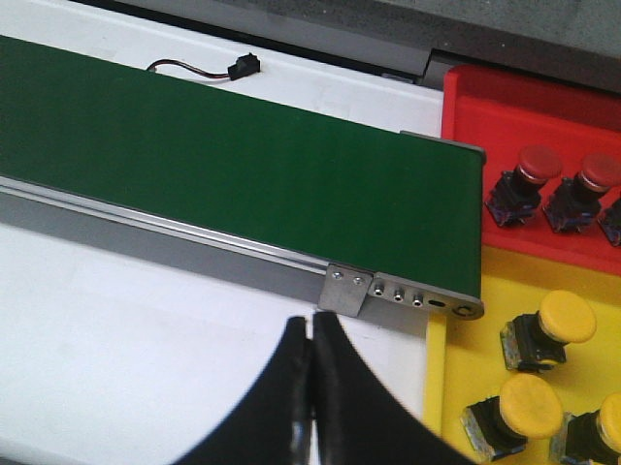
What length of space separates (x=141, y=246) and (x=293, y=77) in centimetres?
27.5

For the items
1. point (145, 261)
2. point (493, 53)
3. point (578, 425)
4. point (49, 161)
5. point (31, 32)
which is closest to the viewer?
point (578, 425)

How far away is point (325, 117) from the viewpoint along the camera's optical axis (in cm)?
43.2

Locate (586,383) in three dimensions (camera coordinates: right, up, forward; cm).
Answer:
(21.7, -12.8, 38.1)

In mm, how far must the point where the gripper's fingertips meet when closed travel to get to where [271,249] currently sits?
234

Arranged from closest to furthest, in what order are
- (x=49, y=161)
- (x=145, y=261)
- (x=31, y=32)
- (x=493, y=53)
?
(x=49, y=161), (x=145, y=261), (x=493, y=53), (x=31, y=32)

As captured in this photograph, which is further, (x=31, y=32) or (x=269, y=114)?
(x=31, y=32)

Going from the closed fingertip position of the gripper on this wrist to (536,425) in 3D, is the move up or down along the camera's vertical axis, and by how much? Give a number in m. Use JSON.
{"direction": "down", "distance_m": 0.090}

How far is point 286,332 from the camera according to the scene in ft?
0.34

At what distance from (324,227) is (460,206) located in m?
0.11

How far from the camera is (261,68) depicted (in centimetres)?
57.2

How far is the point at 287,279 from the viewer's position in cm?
41.5

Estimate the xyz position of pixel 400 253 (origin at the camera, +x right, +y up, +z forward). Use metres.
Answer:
(0.065, -0.023, 0.355)

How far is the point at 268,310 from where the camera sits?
0.40 metres

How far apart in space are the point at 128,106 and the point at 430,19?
31.8 centimetres

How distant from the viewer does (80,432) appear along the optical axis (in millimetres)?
328

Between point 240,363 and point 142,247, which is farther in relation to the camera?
point 142,247

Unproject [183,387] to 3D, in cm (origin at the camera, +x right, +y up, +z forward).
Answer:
(-9.6, -12.2, 35.2)

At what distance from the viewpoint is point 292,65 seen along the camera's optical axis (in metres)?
0.58

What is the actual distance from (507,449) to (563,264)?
6.64 inches

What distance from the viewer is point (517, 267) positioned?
421 millimetres

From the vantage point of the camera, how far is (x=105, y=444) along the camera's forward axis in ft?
1.07

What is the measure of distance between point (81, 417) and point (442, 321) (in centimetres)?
27.1

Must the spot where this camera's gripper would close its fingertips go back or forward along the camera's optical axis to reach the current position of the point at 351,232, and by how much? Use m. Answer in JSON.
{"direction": "forward", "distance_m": 0.244}

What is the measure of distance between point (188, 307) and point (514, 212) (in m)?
0.31

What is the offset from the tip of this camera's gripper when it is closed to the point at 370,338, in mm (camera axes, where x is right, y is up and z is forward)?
(46, -63, 272)

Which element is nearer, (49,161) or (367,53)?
(49,161)
